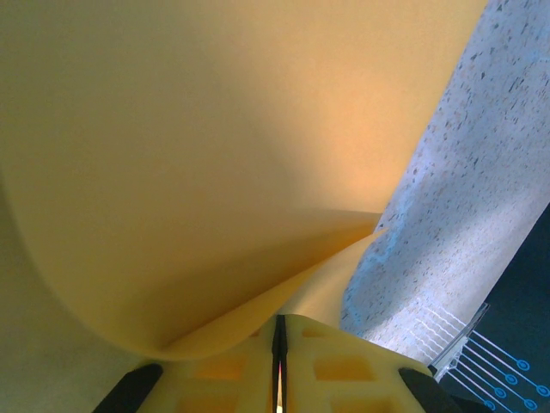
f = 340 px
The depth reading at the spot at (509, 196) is 23.4 cm.
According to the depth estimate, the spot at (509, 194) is 23.0 cm from the camera.
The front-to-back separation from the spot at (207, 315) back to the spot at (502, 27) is 2.5 cm.
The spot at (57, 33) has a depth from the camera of 3.4 cm.
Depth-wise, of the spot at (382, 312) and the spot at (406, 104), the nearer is the spot at (406, 104).
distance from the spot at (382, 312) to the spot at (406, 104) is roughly 11.4 cm
